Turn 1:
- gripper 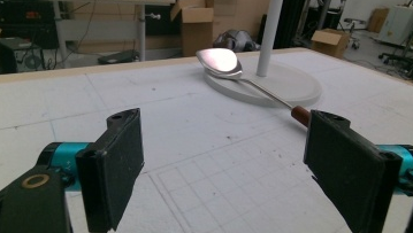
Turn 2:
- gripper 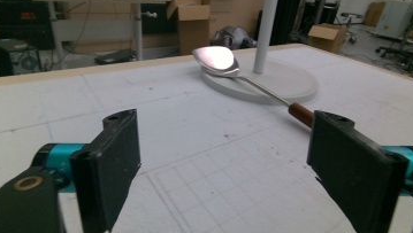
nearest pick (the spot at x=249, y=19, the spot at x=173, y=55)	the spot at x=173, y=55
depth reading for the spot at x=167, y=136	0.280 m
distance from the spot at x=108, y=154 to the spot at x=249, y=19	3.489 m
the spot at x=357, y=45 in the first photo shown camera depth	3.666 m
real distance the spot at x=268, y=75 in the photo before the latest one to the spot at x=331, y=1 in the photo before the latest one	3.814 m
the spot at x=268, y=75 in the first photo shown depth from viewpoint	0.463 m
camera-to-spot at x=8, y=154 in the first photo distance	0.227 m
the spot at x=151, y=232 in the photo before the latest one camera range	0.178 m
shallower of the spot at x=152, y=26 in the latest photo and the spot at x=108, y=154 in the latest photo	the spot at x=108, y=154 in the latest photo
